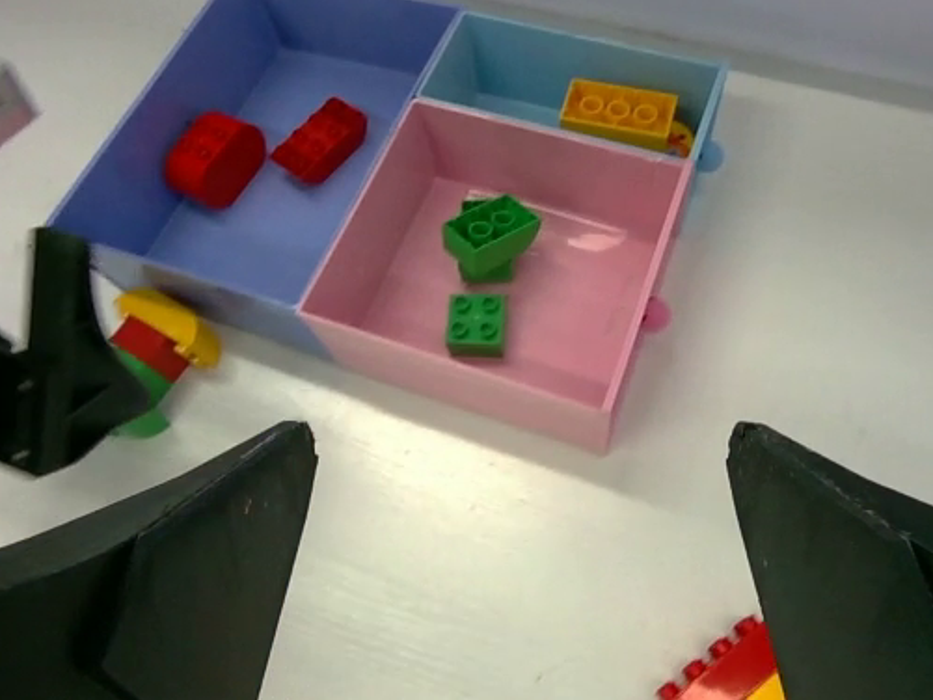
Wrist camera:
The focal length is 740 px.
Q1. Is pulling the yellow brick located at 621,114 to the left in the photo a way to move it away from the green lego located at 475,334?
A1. no

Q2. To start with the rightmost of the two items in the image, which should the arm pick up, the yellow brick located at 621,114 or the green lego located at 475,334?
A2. the yellow brick

